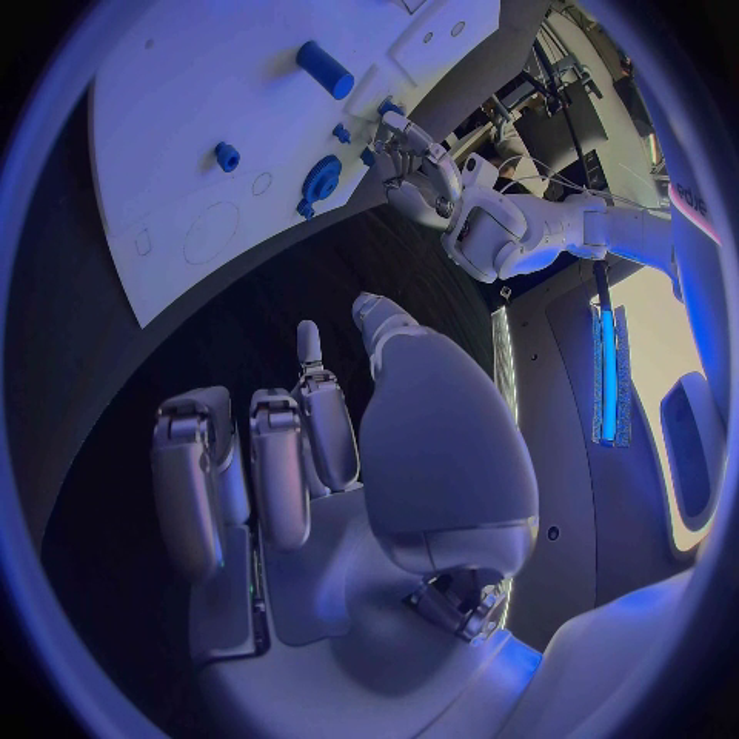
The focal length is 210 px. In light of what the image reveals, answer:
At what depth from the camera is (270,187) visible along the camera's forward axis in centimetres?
17.6

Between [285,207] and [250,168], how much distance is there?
0.329 feet

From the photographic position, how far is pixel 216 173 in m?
0.109

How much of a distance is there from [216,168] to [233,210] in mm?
54

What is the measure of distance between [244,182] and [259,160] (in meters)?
0.021

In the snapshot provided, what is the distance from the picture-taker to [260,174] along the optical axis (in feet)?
0.496

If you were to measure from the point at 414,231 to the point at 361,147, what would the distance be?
1439 mm

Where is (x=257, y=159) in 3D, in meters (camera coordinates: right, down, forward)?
(-0.093, -0.147, 0.132)

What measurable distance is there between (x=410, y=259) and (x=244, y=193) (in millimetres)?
1306

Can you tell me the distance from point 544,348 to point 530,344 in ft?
0.603

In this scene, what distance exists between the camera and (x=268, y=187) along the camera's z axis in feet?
0.572

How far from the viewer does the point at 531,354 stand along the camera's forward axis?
1.671 metres

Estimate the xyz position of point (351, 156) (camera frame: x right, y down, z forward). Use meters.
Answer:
(-0.018, -0.254, 0.247)

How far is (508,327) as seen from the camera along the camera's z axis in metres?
2.107

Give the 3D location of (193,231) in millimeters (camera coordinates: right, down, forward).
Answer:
(-150, -97, 130)

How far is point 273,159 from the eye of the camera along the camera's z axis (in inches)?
5.80

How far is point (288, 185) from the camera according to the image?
0.200m

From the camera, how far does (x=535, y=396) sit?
1.447 metres
